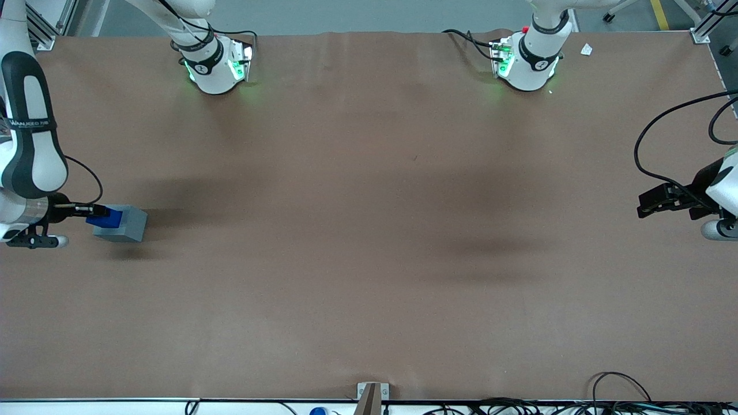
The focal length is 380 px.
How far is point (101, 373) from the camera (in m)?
0.99
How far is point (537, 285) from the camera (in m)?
1.05
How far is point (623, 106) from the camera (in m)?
1.25
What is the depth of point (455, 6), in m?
2.49
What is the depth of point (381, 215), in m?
1.13
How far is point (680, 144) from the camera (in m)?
1.20
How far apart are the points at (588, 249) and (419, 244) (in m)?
0.48
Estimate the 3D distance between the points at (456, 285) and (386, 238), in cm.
23.7
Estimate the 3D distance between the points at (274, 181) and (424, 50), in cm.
69.5
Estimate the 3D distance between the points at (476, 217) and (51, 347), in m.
1.22
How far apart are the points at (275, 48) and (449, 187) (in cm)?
80.0
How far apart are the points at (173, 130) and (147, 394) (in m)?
0.78
